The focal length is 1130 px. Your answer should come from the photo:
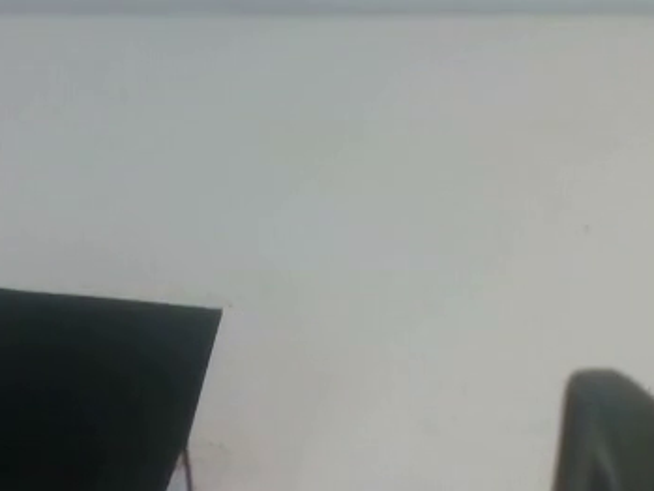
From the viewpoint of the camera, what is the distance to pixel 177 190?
652mm

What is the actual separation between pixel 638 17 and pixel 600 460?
0.72 meters

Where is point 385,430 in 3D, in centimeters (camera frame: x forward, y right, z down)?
(50.6, 2.5, 8.2)

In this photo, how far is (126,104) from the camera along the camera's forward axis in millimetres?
730

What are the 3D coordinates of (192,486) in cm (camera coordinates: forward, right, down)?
(47.7, -5.7, 10.2)

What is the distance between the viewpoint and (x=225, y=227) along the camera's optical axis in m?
0.62

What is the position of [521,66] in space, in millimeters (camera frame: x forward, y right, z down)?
(745, 124, -115)

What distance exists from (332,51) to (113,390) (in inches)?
14.73

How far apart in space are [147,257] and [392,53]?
25.3cm

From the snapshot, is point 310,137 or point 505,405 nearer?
point 505,405

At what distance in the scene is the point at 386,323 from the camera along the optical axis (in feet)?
1.84

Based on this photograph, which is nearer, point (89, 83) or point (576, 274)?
point (576, 274)

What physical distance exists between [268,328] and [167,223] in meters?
0.10

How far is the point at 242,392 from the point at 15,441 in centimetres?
11.6

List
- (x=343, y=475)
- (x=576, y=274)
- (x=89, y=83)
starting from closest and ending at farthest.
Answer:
(x=343, y=475) → (x=576, y=274) → (x=89, y=83)

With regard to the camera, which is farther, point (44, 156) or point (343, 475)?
point (44, 156)

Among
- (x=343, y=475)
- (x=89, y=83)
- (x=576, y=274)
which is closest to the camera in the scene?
(x=343, y=475)

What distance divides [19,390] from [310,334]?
0.15 metres

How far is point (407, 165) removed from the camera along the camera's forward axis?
66.4cm

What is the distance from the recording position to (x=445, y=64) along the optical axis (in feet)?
2.47

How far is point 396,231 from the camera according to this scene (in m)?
0.62

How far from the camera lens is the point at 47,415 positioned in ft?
1.50

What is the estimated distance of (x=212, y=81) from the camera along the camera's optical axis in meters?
0.75
